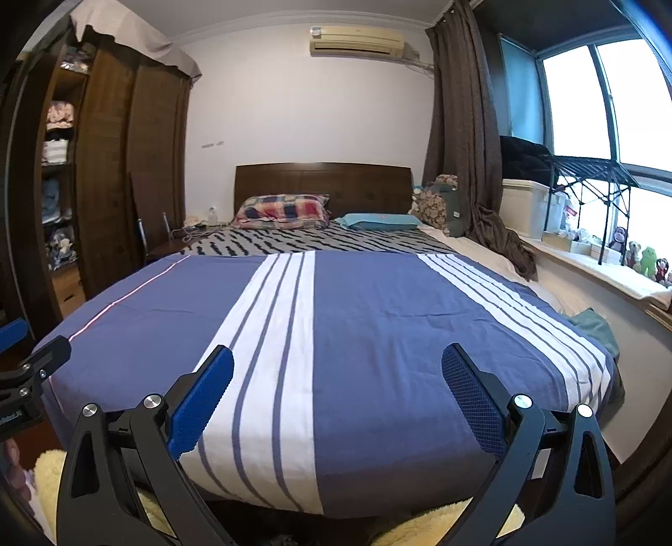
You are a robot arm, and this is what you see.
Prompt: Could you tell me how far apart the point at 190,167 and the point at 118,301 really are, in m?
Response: 1.899

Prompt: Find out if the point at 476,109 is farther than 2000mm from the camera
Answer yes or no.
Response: No.

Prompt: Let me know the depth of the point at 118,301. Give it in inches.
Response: 22.1

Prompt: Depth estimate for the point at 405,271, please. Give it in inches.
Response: 34.9

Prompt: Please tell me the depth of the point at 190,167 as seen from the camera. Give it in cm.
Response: 196.0

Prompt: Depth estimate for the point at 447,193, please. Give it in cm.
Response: 165.0

